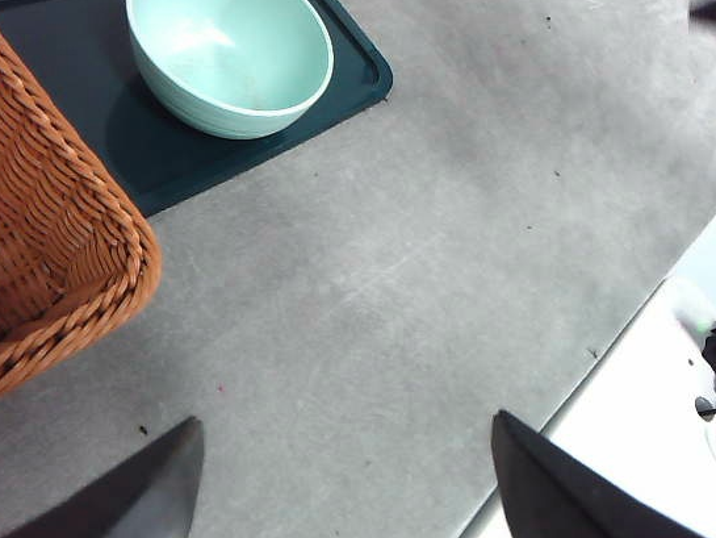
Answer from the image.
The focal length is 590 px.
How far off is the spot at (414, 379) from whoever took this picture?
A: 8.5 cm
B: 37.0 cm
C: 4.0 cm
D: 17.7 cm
B

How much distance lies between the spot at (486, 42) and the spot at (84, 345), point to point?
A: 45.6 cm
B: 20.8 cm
A

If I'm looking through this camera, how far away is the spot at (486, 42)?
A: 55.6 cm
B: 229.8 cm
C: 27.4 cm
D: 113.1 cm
A

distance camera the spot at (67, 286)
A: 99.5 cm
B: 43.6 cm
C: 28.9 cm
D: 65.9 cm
C

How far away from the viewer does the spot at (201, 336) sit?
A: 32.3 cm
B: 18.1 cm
A

